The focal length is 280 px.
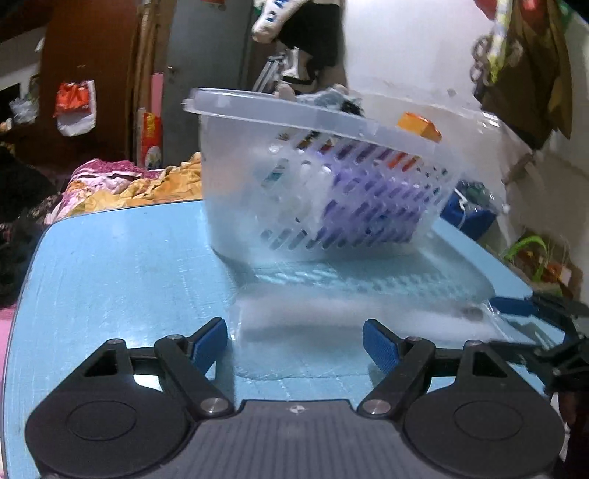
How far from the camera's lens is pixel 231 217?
19.8 centimetres

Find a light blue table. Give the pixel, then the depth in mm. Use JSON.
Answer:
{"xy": [122, 280], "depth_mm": 176}

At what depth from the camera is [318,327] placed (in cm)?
18.1

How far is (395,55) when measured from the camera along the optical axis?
2.813 ft

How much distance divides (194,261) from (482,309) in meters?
0.281

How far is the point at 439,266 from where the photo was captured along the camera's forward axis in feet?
0.960

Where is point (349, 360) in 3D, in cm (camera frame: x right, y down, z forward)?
(3.4, 6.2, 16.2)

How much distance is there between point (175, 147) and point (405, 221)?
2586 millimetres

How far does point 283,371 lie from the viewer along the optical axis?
0.148 m

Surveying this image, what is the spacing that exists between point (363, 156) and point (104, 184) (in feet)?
3.384

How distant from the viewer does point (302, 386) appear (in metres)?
0.141

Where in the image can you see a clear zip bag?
(353,313)

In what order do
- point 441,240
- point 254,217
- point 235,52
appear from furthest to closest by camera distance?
1. point 235,52
2. point 441,240
3. point 254,217

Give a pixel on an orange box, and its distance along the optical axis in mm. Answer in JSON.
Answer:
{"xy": [420, 125], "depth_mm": 270}

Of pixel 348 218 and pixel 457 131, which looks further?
pixel 457 131

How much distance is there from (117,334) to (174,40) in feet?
8.698

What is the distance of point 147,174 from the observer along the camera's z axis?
104.6 centimetres

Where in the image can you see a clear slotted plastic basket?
(324,184)

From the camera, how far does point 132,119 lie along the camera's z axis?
6.002ft

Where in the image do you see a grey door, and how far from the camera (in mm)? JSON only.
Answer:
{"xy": [206, 74], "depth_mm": 2022}

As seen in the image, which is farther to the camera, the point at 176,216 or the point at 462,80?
the point at 462,80

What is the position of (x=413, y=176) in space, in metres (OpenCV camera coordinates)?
(0.107, -0.076, 0.222)
